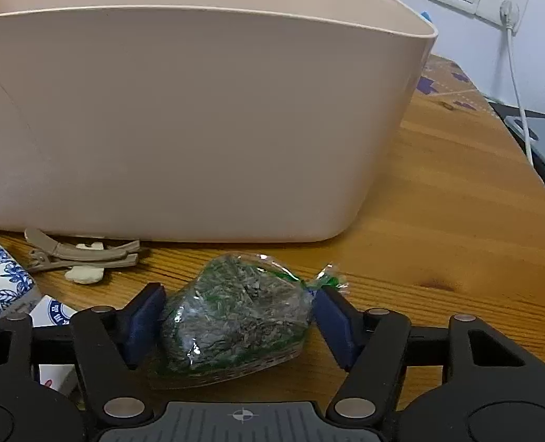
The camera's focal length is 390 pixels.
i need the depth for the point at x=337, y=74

4.8 inches, roughly.

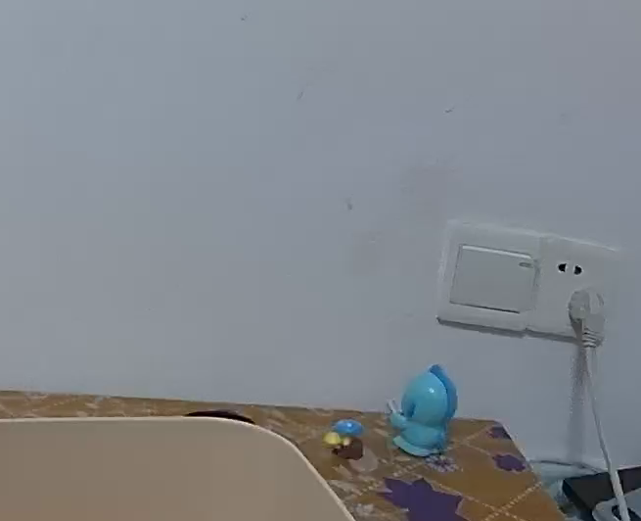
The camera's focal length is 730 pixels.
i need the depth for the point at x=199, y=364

24.1 inches, roughly.

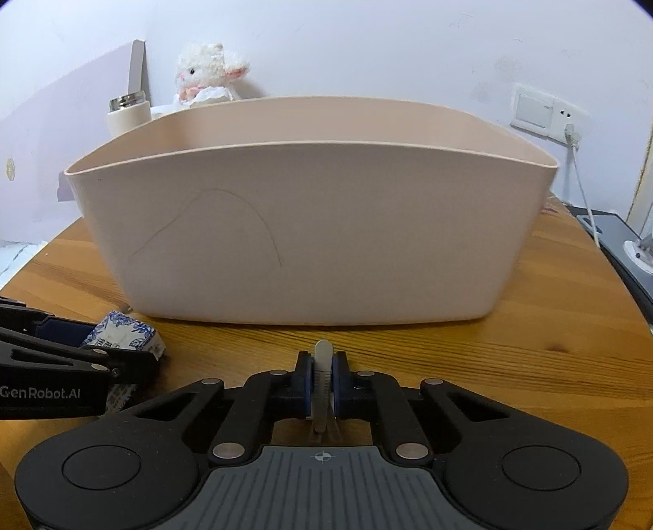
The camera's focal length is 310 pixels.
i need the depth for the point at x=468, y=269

5.9 inches, roughly.

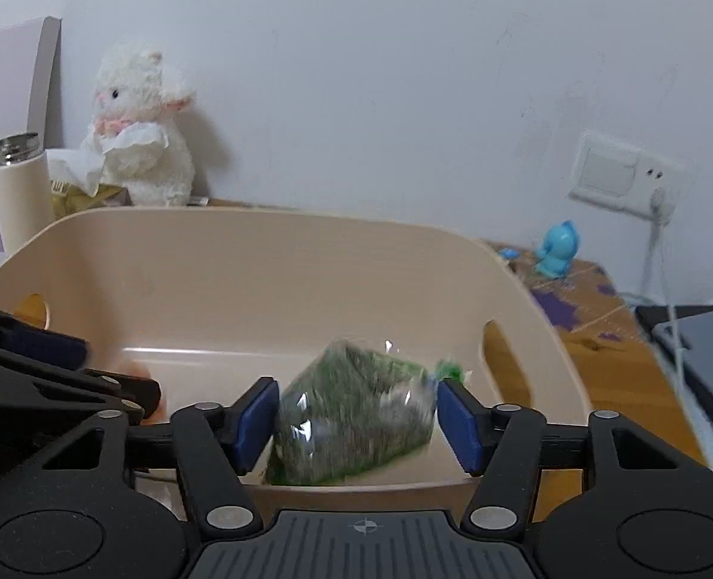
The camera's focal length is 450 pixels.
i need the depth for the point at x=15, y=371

3.7 inches, roughly.

